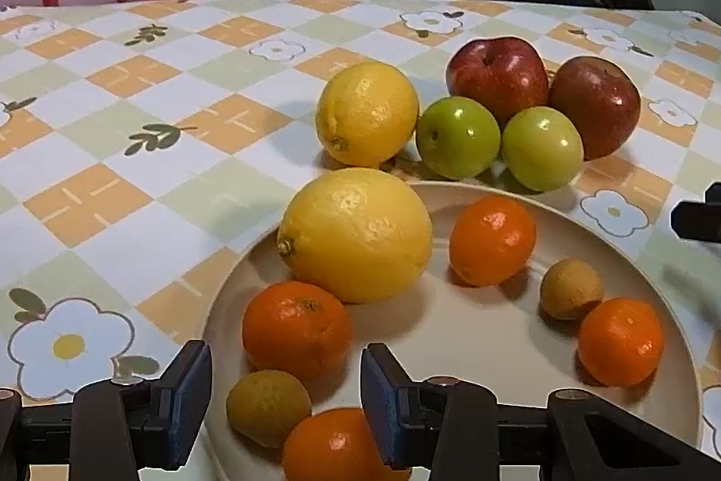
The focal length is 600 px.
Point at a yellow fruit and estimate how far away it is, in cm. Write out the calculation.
Pixel: (367, 107)
Edges: (319, 101), (413, 127)
Size in pixels = sqrt((413 - 319)**2 + (127 - 101)**2) = 98 px
Actual size ~ 5.3 cm
Depth = focal length * actual size / size in pixels = 600 * 5.3 / 98 = 32.4 cm
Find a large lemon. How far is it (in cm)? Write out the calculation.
Pixel: (354, 232)
Edges: (292, 201), (425, 266)
Size in pixels = sqrt((425 - 292)**2 + (266 - 201)**2) = 148 px
Actual size ~ 5.9 cm
Depth = focal length * actual size / size in pixels = 600 * 5.9 / 148 = 23.9 cm
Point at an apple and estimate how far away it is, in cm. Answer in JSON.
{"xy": [592, 89], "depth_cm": 31.1}
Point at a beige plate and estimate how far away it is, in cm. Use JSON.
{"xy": [486, 336], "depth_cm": 23.5}
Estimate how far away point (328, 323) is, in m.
0.208
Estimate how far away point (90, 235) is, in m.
0.294
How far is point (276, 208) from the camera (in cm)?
31.0
